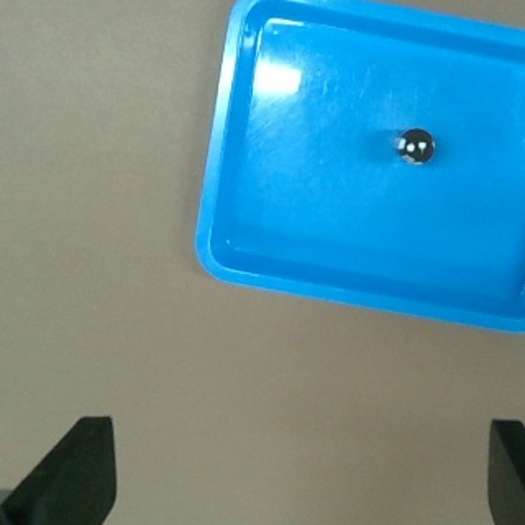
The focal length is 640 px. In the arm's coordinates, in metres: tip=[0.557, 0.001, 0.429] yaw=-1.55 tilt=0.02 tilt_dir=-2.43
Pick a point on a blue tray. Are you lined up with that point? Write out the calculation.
Blue tray: at (315, 212)
Where the gripper would land: (325, 234)
Gap right in the image ~ -0.009 m
Gap up in the image ~ 0.021 m
Image right, in the arm's axes = (cos(yaw), sin(yaw)) = (cos(-1.55), sin(-1.55)) = (0.021, -1.000)
Image up, in the arm's axes = (-sin(yaw), cos(yaw)) = (1.000, 0.021)
Move = gap right * image right + gap up * image up = -0.009 * (0.021, -1.000) + 0.021 * (1.000, 0.021) = (0.021, 0.009) m
Target = tip + move = (0.557, 0.001) + (0.021, 0.009) = (0.578, 0.010) m
Length of the move = sqrt(0.021**2 + 0.009**2) = 0.023 m
Lined up (within 0.02 m)? 0.023 >= 0.02, so no
